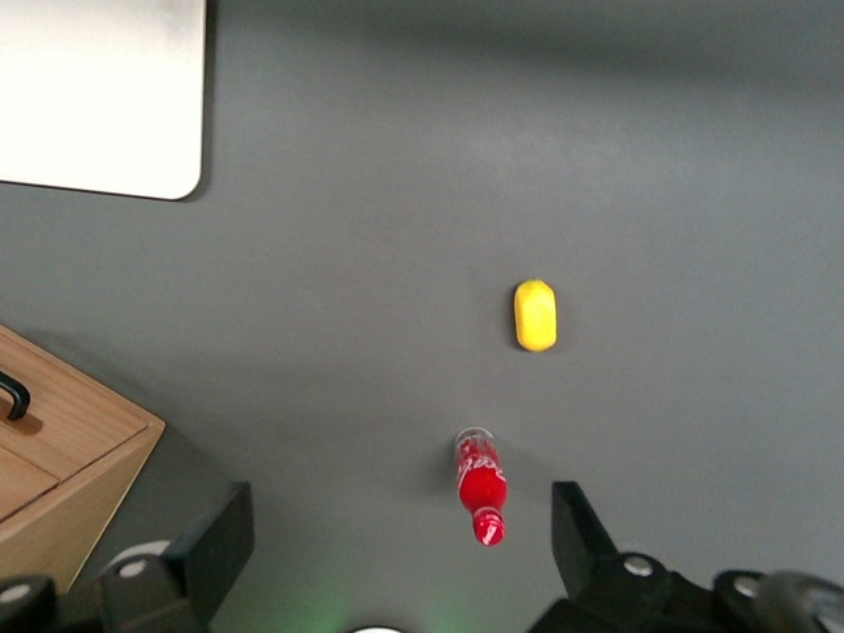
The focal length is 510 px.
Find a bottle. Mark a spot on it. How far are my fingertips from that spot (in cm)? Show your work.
Where the fingertips would meet: pixel (396, 491), depth ≈ 15.5 cm
Bottle: pixel (482, 484), depth ≈ 51.0 cm
Ahead = object depth - fingertip depth = 51.0 - 15.5 = 35.5 cm
Right of the fingertips ≈ 6.3 cm
Down from the fingertips ≈ 11.6 cm
Straight-line distance = sqrt(ahead^2 + right^2 + down^2) = sqrt(35.5^2 + 6.3^2 + 11.6^2) = 37.9 cm
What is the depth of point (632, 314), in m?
0.61
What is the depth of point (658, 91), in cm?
56.9
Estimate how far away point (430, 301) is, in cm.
61.1
